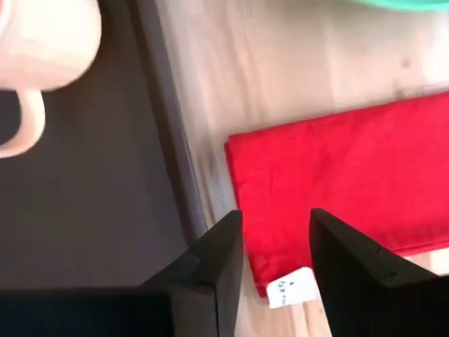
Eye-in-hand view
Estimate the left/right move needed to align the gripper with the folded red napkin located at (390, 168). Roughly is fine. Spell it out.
Right by ninety-one millimetres.

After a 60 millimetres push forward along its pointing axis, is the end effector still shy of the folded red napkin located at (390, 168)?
Yes.

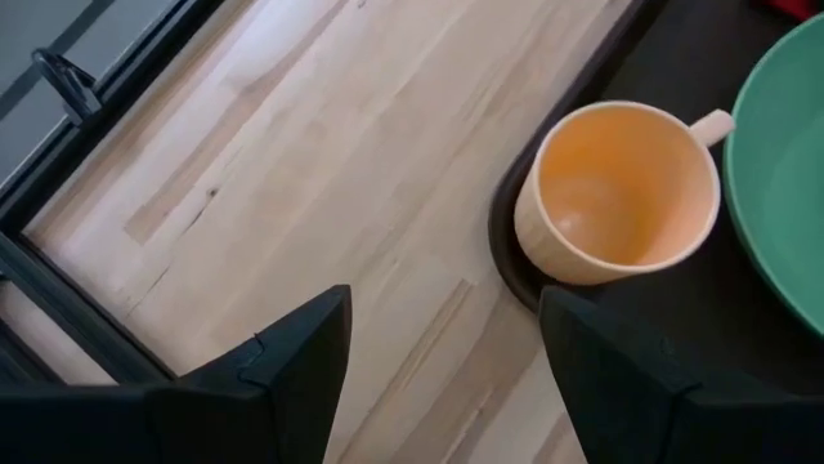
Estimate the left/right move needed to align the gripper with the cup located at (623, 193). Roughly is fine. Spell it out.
Right by one hundred twenty-three millimetres.

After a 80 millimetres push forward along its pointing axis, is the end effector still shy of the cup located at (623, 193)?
Yes.

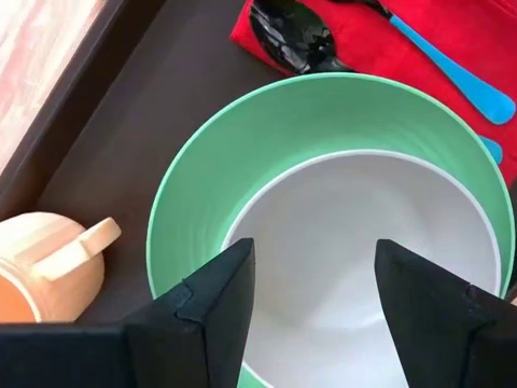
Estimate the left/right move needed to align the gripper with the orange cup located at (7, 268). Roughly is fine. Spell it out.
Left by one hundred fifty-seven millimetres.

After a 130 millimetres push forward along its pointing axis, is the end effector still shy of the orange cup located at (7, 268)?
No.

